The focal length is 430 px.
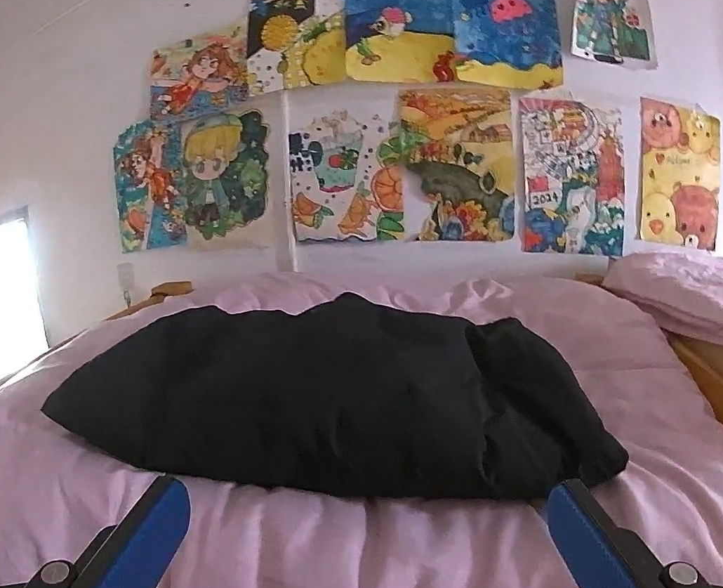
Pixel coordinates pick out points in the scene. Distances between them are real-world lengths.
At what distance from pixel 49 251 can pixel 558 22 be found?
1.56 m

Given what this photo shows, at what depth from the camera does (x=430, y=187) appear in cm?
94.9

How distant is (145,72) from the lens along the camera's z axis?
969 mm

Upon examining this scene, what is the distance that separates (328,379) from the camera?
1.096 ft

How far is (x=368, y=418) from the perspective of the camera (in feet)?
1.00

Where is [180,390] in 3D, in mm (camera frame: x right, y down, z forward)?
(-161, 81, 353)

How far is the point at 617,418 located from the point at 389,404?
26.8 centimetres

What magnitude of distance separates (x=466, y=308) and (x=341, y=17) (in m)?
0.72

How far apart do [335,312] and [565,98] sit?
2.617ft

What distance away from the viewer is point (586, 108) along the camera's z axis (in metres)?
0.85

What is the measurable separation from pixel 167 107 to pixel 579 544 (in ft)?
3.91

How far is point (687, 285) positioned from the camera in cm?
57.1

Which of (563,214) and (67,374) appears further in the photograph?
(563,214)

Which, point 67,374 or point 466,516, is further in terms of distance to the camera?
point 67,374

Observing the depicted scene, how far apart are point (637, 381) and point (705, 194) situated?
0.77 m

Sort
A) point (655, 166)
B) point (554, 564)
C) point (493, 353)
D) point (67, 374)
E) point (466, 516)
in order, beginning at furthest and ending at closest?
point (655, 166), point (67, 374), point (493, 353), point (466, 516), point (554, 564)

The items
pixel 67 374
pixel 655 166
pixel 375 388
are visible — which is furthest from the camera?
pixel 655 166

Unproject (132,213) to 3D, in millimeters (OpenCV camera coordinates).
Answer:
(-621, -237, 1060)

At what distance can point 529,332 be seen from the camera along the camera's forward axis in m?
0.45

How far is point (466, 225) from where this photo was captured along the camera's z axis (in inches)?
37.74

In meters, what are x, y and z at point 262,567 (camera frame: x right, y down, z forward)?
(-0.066, 0.175, 0.236)

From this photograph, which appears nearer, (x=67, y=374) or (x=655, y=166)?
(x=67, y=374)

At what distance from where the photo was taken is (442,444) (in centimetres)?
28.8
